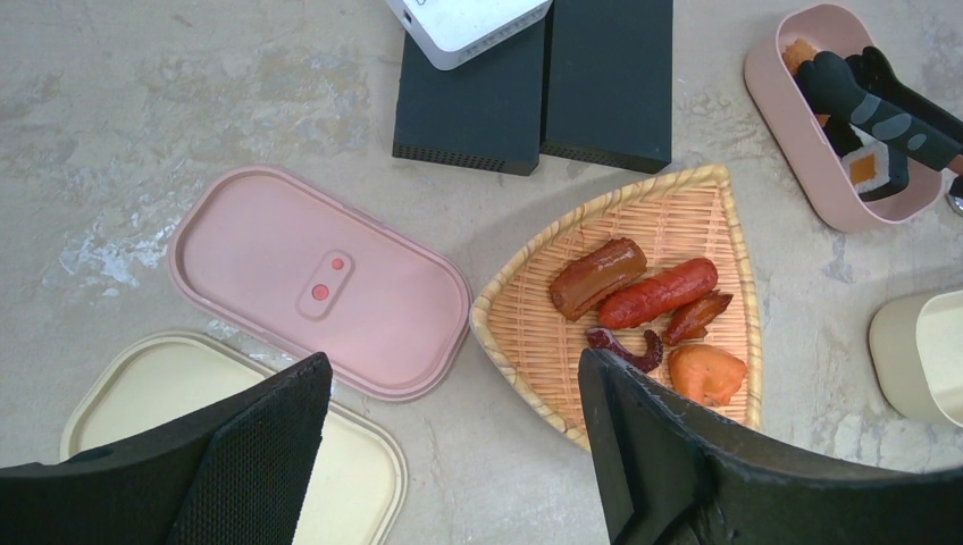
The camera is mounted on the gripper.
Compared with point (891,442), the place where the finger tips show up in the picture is higher.
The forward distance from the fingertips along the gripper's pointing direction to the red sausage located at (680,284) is 0.139 m.
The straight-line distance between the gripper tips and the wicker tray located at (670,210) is 0.261 m.
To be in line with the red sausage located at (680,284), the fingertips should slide 0.141 m right.
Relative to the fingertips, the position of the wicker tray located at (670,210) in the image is higher.
